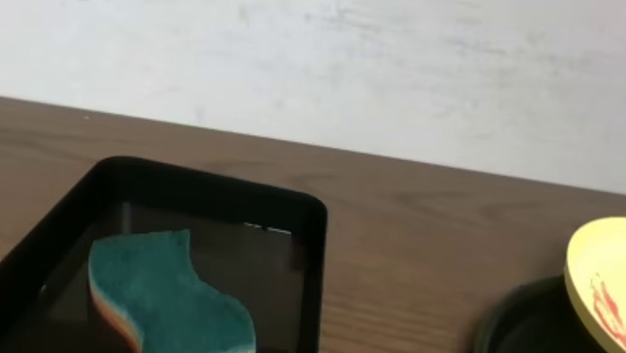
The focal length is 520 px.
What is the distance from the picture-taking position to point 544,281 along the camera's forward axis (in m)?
0.428

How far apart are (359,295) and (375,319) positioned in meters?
0.026

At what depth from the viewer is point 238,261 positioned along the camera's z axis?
1.281ft

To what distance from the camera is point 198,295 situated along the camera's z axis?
306 millimetres

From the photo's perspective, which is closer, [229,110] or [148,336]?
[148,336]

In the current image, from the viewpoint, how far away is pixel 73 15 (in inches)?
21.01

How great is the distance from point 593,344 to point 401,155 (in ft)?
0.998

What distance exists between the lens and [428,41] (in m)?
0.578

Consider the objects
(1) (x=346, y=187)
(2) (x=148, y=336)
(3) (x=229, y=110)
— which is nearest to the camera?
(2) (x=148, y=336)

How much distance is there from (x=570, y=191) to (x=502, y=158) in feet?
0.289

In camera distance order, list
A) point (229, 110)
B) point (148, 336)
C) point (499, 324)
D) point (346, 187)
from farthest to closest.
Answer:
1. point (229, 110)
2. point (346, 187)
3. point (499, 324)
4. point (148, 336)

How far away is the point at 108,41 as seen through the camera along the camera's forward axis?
54.9cm

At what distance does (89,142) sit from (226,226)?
19.7 cm

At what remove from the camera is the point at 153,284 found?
0.307 m

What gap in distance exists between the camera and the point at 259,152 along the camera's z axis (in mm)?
577

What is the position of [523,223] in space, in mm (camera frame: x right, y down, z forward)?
(213, 49, 557)

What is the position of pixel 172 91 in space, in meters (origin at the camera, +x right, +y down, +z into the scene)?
(-0.158, -0.095, 0.580)

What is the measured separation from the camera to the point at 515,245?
1.669 feet

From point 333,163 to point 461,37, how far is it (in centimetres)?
18.5

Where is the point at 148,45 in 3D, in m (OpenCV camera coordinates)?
(-0.176, -0.139, 0.554)

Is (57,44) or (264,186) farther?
(57,44)

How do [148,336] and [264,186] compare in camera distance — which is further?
[264,186]

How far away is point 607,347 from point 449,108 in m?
0.323
